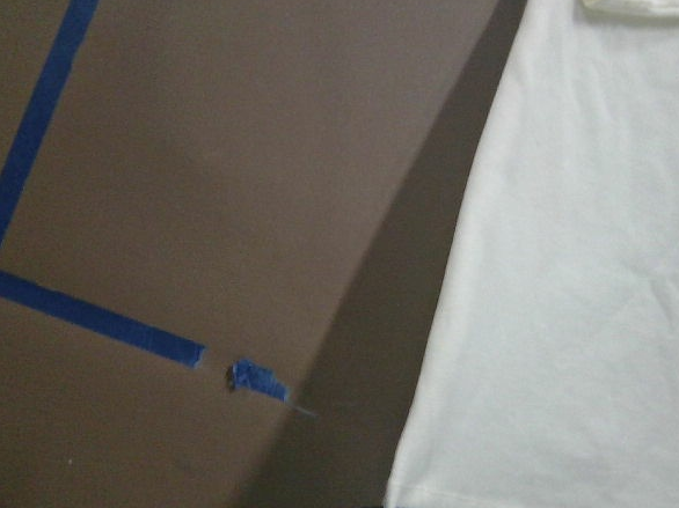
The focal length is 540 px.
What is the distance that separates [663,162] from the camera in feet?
0.729

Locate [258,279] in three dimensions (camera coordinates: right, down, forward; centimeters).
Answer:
(-3.2, 1.0, 21.3)

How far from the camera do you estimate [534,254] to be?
8.63 inches

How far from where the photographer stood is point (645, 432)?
0.224m

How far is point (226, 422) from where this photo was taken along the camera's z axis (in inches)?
8.47

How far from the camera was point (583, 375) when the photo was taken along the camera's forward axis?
0.727 feet

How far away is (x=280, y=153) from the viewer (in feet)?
0.700

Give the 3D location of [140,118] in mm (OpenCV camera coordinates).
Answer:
(-77, -53, 211)

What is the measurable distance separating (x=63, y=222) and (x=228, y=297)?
70mm

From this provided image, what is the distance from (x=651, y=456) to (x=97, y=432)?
0.745 feet

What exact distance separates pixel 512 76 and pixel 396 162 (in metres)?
0.059

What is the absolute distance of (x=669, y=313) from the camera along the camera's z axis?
0.734ft

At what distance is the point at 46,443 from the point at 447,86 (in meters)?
0.212

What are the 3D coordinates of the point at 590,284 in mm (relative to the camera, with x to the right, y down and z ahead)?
(104, 12, 221)

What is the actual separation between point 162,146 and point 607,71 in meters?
0.183

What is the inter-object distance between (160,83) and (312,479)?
0.168 metres

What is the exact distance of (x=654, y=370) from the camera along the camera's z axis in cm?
22.4

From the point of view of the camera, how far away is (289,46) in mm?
213
